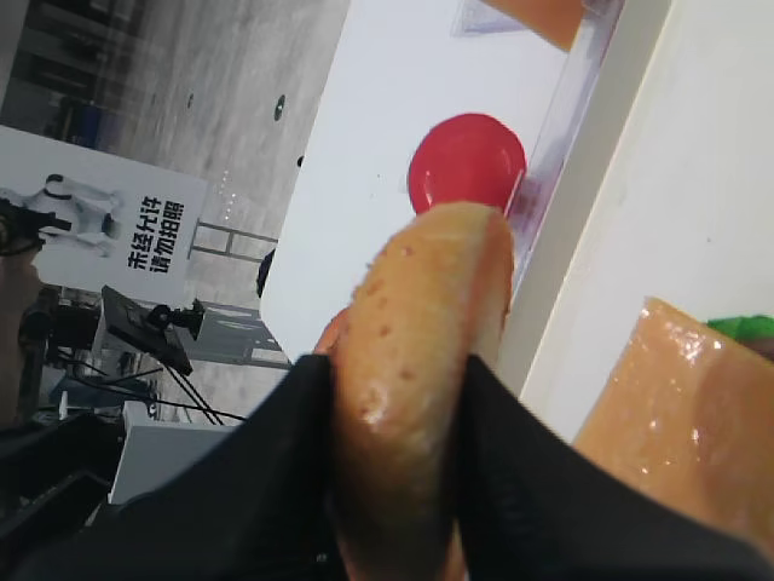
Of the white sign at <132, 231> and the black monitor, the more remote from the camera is the white sign.
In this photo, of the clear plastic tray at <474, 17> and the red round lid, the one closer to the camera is the red round lid.
